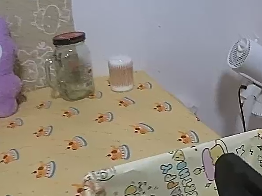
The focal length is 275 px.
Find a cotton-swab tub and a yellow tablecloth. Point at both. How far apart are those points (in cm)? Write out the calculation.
Cotton-swab tub: pixel (120, 73), depth ≈ 59.8 cm
Yellow tablecloth: pixel (48, 153), depth ≈ 41.7 cm
Gap across the image ≈ 18.6 cm
Depth gap = 59.8 - 41.7 = 18.1 cm
Total distance = √(gap across the image² + depth gap²) = √(18.6² + 18.1²) = 26.0 cm
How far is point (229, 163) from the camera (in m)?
0.09
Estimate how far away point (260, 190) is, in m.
0.08
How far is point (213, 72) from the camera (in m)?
0.85
